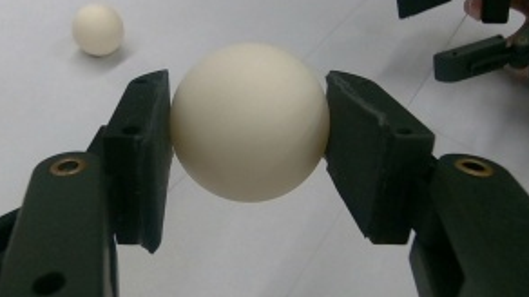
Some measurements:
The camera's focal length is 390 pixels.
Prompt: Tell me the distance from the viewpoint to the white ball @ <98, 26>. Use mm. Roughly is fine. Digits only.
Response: 296

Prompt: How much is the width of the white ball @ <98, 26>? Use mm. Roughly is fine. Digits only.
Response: 38

